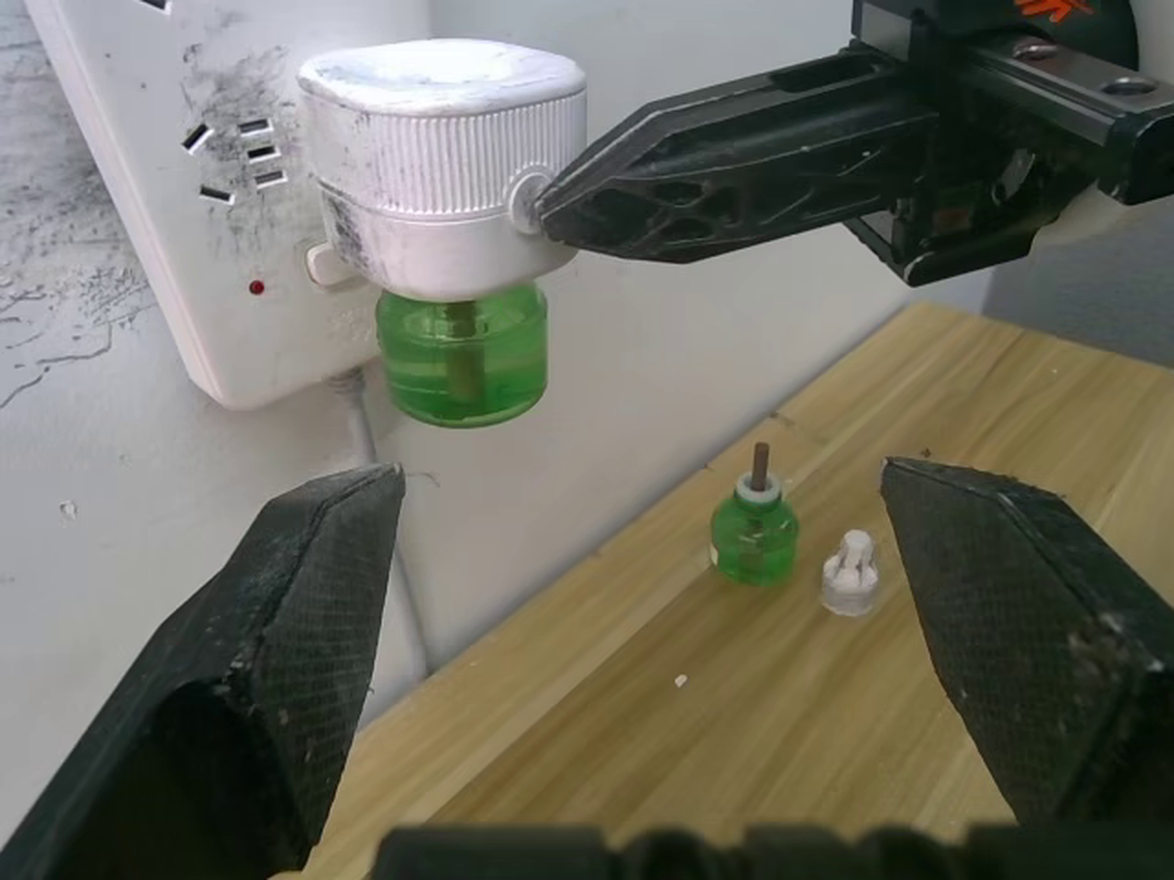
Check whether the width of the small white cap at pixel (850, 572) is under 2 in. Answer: Yes.
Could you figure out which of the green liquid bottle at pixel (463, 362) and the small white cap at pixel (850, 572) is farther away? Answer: The small white cap.
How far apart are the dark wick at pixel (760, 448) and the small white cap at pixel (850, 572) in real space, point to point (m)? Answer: Roughly 0.072 m.
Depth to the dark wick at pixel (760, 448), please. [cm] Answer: Roughly 34.1 cm.
